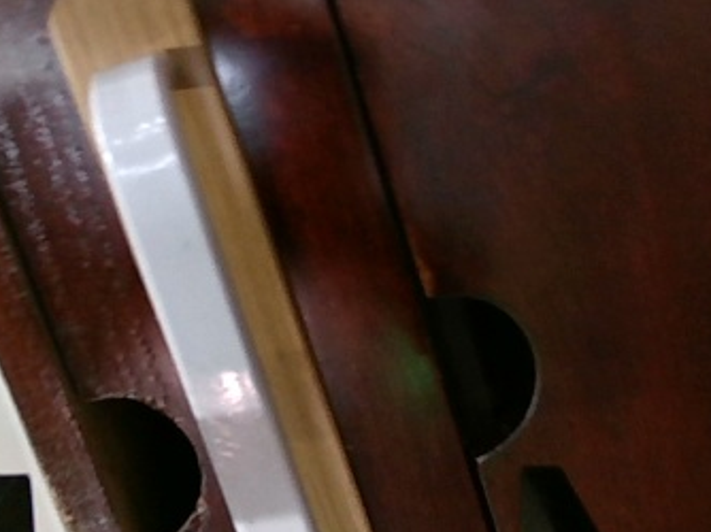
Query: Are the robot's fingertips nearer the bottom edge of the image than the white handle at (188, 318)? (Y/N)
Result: Y.
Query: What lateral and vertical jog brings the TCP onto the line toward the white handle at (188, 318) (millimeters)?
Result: Left: 14 mm, up: 28 mm.
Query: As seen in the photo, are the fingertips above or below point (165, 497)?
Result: Above.
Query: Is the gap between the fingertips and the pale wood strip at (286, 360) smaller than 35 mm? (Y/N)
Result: Y.
